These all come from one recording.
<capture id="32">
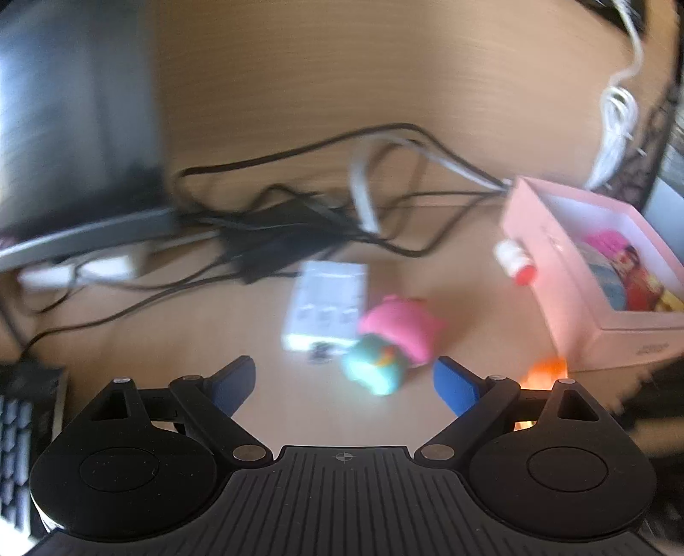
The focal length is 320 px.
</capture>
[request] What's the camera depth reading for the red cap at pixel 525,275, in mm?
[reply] Maybe 244 mm.
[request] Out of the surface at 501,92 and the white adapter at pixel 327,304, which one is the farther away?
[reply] Looks like the surface at 501,92.
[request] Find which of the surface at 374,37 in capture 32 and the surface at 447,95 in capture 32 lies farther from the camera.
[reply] the surface at 447,95 in capture 32
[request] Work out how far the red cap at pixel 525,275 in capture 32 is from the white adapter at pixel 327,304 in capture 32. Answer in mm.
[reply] About 172 mm, straight-line.
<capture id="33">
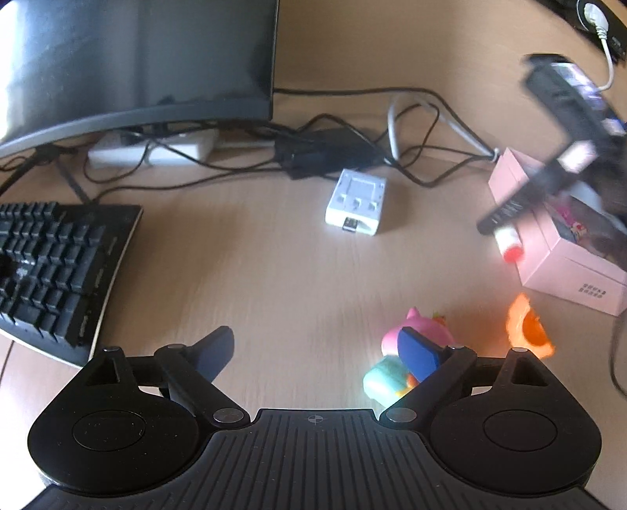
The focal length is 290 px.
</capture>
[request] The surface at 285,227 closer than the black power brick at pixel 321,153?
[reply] yes
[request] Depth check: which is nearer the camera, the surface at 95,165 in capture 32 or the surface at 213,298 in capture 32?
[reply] The surface at 95,165 in capture 32 is closer.
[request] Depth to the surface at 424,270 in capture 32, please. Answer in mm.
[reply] About 252 mm.
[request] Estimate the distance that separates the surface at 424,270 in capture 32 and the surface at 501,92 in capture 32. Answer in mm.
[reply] My estimate is 217 mm.
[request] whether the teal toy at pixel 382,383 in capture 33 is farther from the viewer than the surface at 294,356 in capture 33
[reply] no
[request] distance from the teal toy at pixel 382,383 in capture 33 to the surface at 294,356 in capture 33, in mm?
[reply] Roughly 59 mm in a straight line.
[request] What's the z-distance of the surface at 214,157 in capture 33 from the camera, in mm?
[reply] I'd estimate 318 mm.
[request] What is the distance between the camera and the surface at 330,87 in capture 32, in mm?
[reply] 250 mm from the camera.
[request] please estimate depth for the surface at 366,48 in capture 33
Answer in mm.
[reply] It's 271 mm away.
